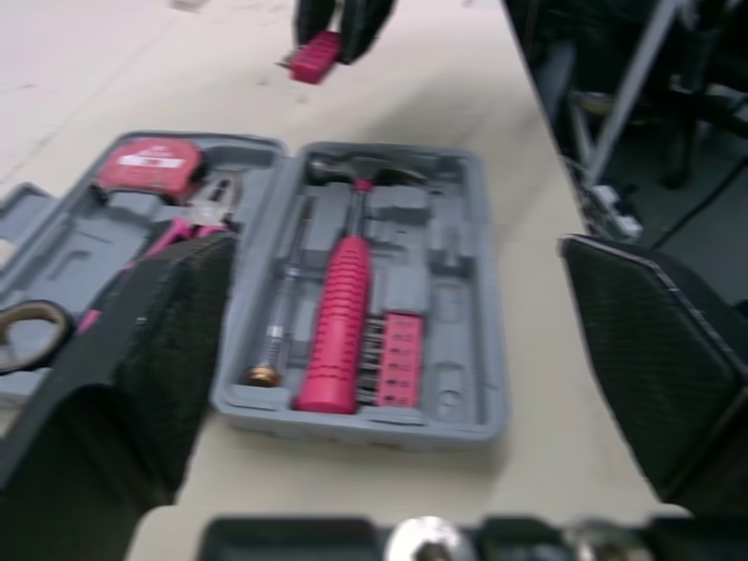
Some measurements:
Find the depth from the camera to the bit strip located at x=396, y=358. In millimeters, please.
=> About 199 millimetres.
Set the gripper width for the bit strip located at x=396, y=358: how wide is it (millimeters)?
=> About 16 millimetres.
